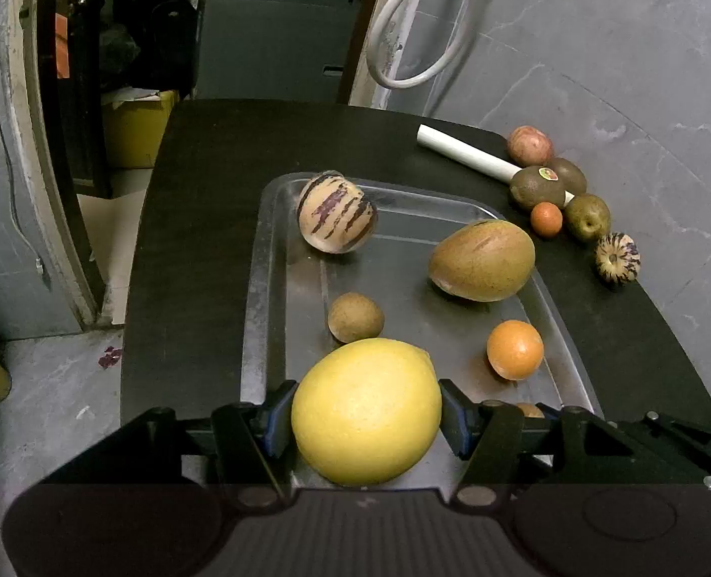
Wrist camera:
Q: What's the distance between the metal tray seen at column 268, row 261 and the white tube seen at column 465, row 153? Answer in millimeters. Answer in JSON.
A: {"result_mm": 272}
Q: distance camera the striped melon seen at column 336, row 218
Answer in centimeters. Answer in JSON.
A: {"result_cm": 21.0}
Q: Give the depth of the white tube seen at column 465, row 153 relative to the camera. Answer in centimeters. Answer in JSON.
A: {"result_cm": 37.4}
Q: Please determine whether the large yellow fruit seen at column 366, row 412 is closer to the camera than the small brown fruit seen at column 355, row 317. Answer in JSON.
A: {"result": true}
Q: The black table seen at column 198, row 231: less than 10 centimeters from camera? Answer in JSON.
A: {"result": false}
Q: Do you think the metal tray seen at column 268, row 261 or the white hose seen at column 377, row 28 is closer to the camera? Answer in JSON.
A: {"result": "metal tray"}
